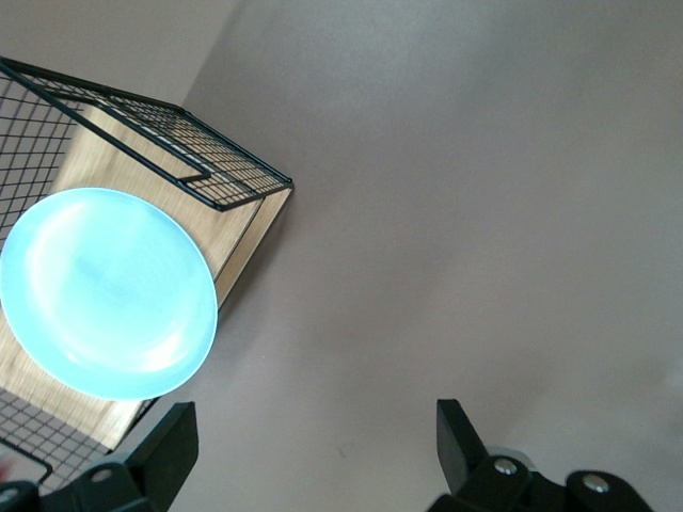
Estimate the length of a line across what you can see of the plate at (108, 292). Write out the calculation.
Physical span ≈ 17.1 cm
Edge pixels: (108, 190), (108, 399)
Apparent span = 399 − 190 = 209 px
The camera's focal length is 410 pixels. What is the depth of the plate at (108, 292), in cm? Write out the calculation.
Depth = focal length × physical span / apparent span = 410 × 17.1 / 209 = 33.5 cm
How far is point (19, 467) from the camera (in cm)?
60.6
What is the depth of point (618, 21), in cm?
41.6
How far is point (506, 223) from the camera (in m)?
0.474
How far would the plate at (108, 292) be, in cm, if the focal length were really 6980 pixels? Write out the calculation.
Depth = focal length × physical span / apparent span = 6980 × 17.1 / 209 = 571.1 cm
